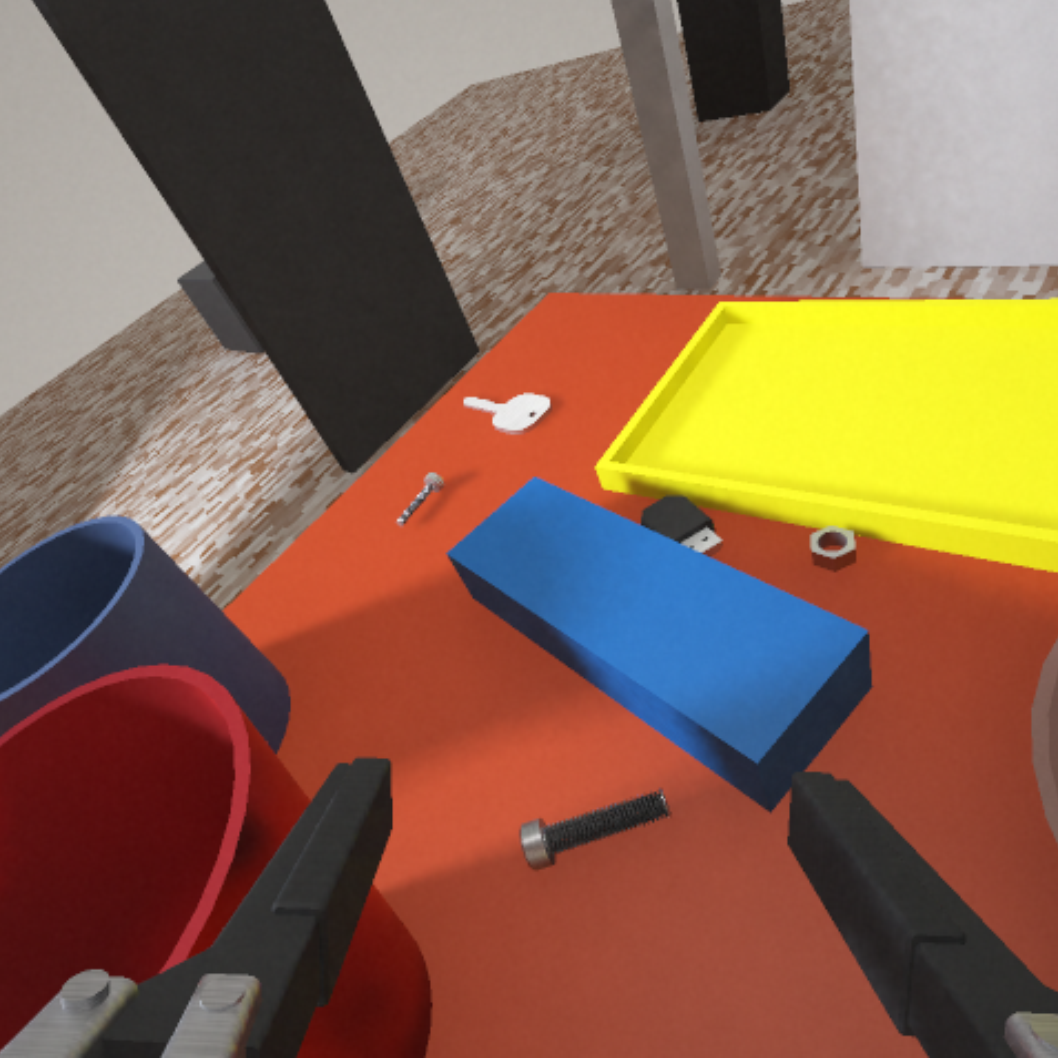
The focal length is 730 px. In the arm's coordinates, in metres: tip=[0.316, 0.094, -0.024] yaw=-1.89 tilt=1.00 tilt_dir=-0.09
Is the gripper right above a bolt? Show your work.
Bolt: at (588, 828)
Where the gripper would land, going straight down: (667, 930)
Offset right in the picture: about -0.016 m
Offset up in the picture: about 0.024 m
Picture right, in the arm's axes = (cos(yaw), sin(yaw)) = (cos(-1.89), sin(-1.89)) = (-0.314, -0.949)
Picture up, in the arm's axes = (-sin(yaw), cos(yaw)) = (0.949, -0.314)
Move = offset right * picture right + offset up * picture up = -0.016 * (-0.314, -0.949) + 0.024 * (0.949, -0.314) = (0.028, 0.008) m
Target = tip + move = (0.316, 0.094) + (0.028, 0.008) = (0.344, 0.102) m
Length of the move = sqrt(0.028^2 + 0.008^2) = 0.029 m
Lined up (within 0.02 m)? 0.029 >= 0.02, so no
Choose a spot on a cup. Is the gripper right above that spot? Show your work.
Cup: at (87, 881)
Where the gripper would land, going straight down: (667, 930)
Offset right in the picture: about -0.124 m
Offset up in the picture: about -0.001 m
Picture right, in the arm's axes = (cos(yaw), sin(yaw)) = (cos(-1.89), sin(-1.89)) = (-0.314, -0.949)
Picture up, in the arm's axes = (-sin(yaw), cos(yaw)) = (0.949, -0.314)
Move = offset right * picture right + offset up * picture up = -0.124 * (-0.314, -0.949) + (-0.001) * (0.949, -0.314) = (0.038, 0.118) m
Target = tip + move = (0.316, 0.094) + (0.038, 0.118) = (0.354, 0.212) m
Length of the move = sqrt(0.038^2 + 0.118^2) = 0.124 m
Lined up (within 0.02 m)? 0.124 >= 0.02, so no
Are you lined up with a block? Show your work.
Block: at (670, 635)
Where the gripper would land, going straight down: (667, 930)
Offset right in the picture: about 0.014 m
Offset up in the picture: about 0.068 m
Picture right, in the arm's axes = (cos(yaw), sin(yaw)) = (cos(-1.89), sin(-1.89)) = (-0.314, -0.949)
Picture up, in the arm's axes = (-sin(yaw), cos(yaw)) = (0.949, -0.314)
Move = offset right * picture right + offset up * picture up = 0.014 * (-0.314, -0.949) + 0.068 * (0.949, -0.314) = (0.060, -0.035) m
Target = tip + move = (0.316, 0.094) + (0.060, -0.035) = (0.376, 0.059) m
Length of the move = sqrt(0.060^2 + (-0.035)^2) = 0.069 m
Lined up (within 0.02 m)? 0.069 >= 0.02, so no
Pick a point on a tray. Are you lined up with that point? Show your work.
Tray: at (937, 424)
Where the gripper would land, going straight down: (667, 930)
Offset right in the picture: about 0.116 m
Offset up in the picture: about 0.156 m
Picture right, in the arm's axes = (cos(yaw), sin(yaw)) = (cos(-1.89), sin(-1.89)) = (-0.314, -0.949)
Picture up, in the arm's axes = (-sin(yaw), cos(yaw)) = (0.949, -0.314)
Move = offset right * picture right + offset up * picture up = 0.116 * (-0.314, -0.949) + 0.156 * (0.949, -0.314) = (0.112, -0.159) m
Target = tip + move = (0.316, 0.094) + (0.112, -0.159) = (0.428, -0.065) m
Length of the move = sqrt(0.112^2 + (-0.159)^2) = 0.194 m
Lined up (within 0.02 m)? 0.194 >= 0.02, so no
